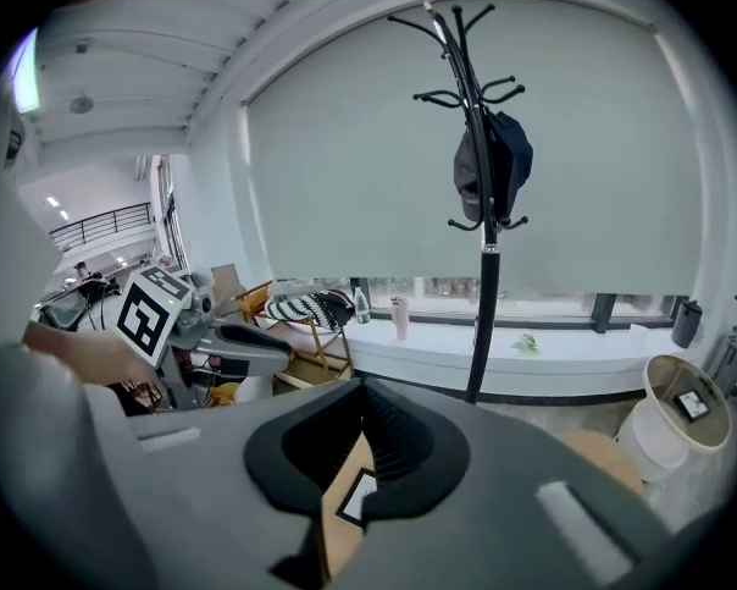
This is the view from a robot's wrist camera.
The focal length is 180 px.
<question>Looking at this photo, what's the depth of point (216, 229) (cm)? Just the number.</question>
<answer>151</answer>
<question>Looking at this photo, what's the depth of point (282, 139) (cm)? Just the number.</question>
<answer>105</answer>
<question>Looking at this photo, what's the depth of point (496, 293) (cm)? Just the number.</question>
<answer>44</answer>
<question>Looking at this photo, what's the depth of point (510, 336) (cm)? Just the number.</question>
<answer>93</answer>
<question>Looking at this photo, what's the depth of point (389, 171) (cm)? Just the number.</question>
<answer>89</answer>
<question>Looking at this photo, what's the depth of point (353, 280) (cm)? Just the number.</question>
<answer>130</answer>
